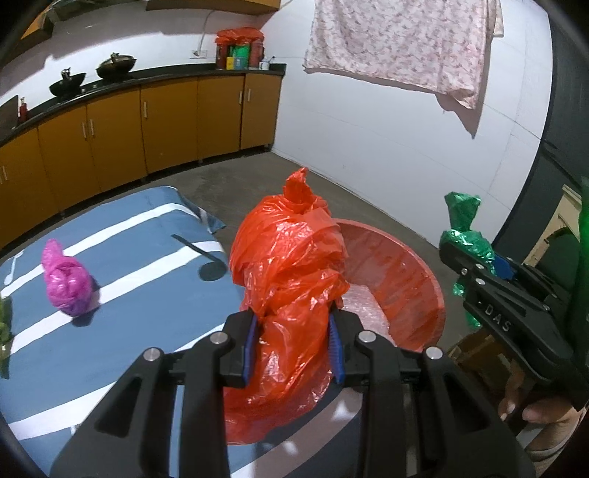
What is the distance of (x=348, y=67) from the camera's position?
3.668 feet

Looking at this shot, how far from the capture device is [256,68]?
154.5 centimetres

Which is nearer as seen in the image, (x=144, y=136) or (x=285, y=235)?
(x=285, y=235)

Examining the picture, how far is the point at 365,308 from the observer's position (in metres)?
0.35

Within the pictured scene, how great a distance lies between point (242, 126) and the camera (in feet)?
5.34

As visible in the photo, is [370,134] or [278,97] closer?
[370,134]

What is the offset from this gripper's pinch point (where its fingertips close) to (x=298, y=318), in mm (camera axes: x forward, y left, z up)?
(-43, -2, 4)

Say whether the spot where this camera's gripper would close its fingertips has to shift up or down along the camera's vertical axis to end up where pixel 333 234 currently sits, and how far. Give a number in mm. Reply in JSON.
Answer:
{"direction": "up", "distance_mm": 38}

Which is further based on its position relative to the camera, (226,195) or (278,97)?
(278,97)

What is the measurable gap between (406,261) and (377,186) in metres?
1.17

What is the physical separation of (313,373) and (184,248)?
0.26m

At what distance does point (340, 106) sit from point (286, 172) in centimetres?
65.9

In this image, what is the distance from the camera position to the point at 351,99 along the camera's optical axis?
124.8 centimetres

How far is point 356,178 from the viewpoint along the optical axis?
150.9 cm

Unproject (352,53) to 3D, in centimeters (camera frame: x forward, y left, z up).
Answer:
(104.3, -37.6, 120.9)

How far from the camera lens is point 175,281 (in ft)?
0.80

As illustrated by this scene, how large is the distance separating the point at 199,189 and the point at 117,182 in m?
0.63

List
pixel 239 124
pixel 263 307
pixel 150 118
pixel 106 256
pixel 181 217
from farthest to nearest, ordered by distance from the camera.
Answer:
pixel 239 124 → pixel 150 118 → pixel 181 217 → pixel 106 256 → pixel 263 307

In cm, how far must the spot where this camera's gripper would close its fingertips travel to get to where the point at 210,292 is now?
14.7

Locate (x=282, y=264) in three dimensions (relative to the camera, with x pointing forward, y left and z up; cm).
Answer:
(9.4, 0.5, -1.0)

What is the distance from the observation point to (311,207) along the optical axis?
119 millimetres

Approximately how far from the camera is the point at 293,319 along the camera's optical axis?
0.09 m

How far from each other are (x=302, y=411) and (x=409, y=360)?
0.06m

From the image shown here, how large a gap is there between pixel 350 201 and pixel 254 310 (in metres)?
1.49

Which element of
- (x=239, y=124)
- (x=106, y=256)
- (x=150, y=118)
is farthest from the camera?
(x=239, y=124)

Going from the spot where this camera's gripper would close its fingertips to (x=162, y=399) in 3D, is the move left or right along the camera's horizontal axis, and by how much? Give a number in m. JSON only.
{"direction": "left", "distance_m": 0.040}

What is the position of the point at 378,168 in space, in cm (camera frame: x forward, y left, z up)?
(134.0, -54.9, 46.6)
